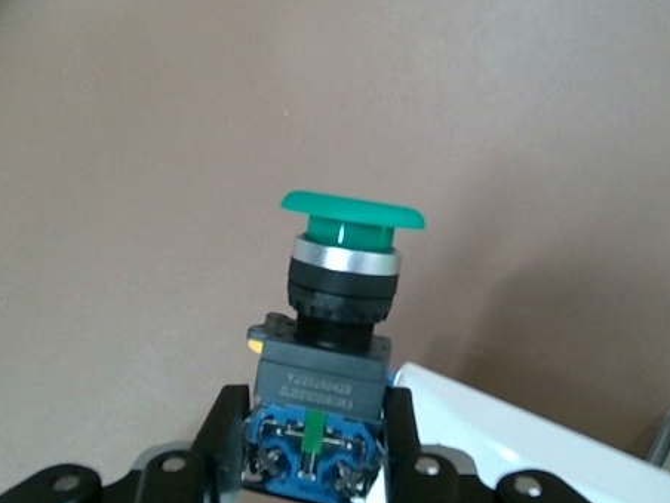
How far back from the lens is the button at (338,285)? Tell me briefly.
Along the camera's viewing axis, the button at (338,285) is 5.6in out.
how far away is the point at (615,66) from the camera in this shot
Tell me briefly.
In camera coordinates, the point at (615,66) has a depth of 13.6in.
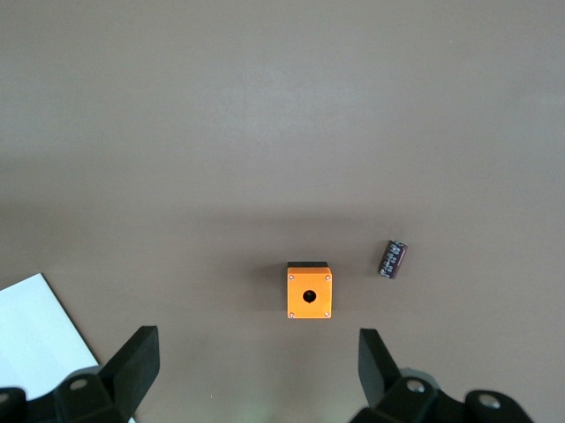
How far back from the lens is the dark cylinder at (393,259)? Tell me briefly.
Along the camera's viewing axis, the dark cylinder at (393,259) is 23.1in out.
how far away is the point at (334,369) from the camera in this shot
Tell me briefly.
In camera coordinates, the point at (334,369) has a depth of 25.5in.
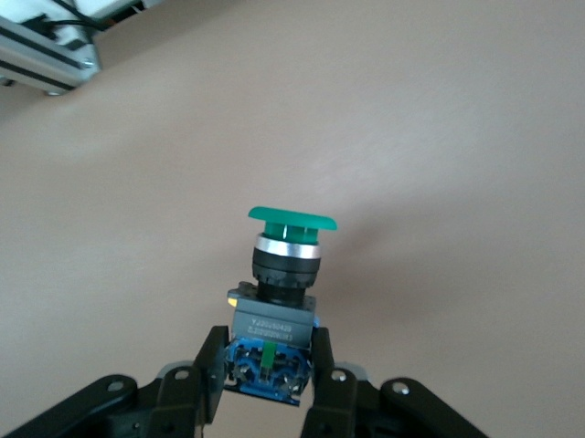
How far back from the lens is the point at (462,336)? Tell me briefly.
Along the camera's viewing axis, the point at (462,336) is 14.2in out.
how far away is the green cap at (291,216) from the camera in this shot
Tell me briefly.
In camera coordinates, the green cap at (291,216) has a depth of 5.7in.
